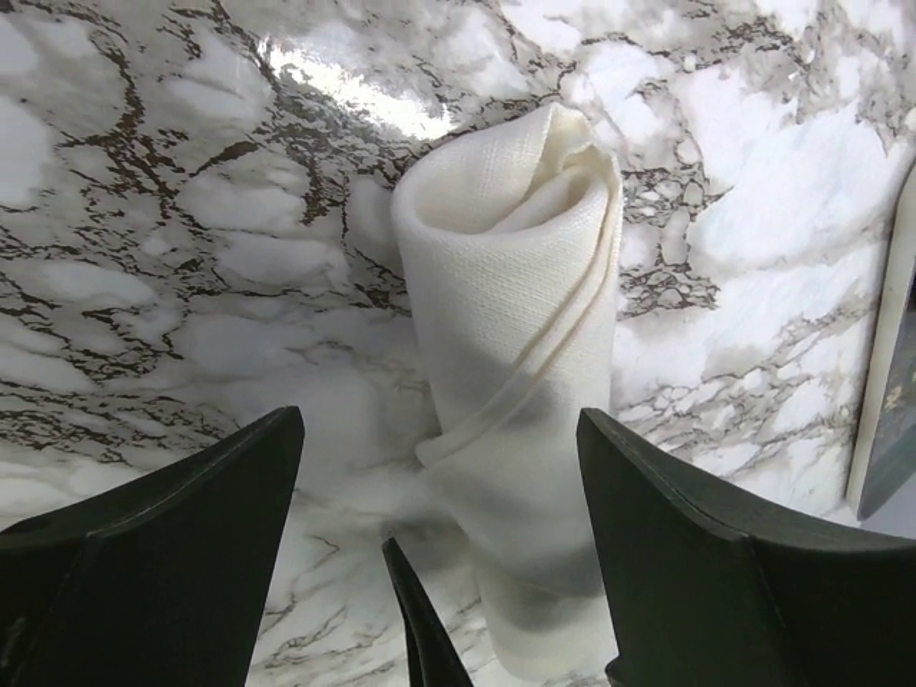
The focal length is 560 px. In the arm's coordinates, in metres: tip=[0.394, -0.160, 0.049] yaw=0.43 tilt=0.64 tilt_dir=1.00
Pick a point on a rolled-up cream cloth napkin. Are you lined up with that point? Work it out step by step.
Rolled-up cream cloth napkin: pixel (507, 215)
Spot straight below the gripper: (385, 365)
Error right in the image ≈ 0.030 m
Error up in the image ≈ 0.047 m
Image right, in the arm's axes = (cos(yaw), sin(yaw)) = (cos(0.43), sin(0.43)) = (0.909, 0.417)
Image up, in the arm's axes = (-sin(yaw), cos(yaw)) = (-0.417, 0.909)
Move = error right × image right + error up × image up = 0.030 × (0.909, 0.417) + 0.047 × (-0.417, 0.909) = (0.008, 0.055) m
New position = tip + move = (0.394, -0.160) + (0.008, 0.055) = (0.402, -0.105) m
Length of the move = √(0.008² + 0.055²) = 0.056 m
Lined up (within 0.02 m)? 0.056 ≥ 0.02, so no
